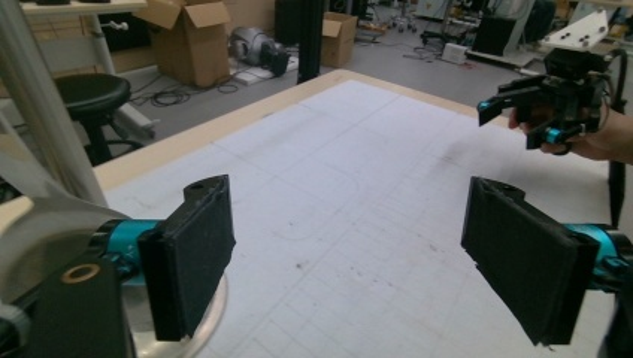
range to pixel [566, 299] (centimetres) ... 6.5
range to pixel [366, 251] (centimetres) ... 33.6
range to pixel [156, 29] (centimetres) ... 212.4
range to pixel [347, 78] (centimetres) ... 81.7
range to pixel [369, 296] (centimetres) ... 29.2
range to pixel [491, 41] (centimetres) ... 318.3
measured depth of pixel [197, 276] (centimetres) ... 7.5
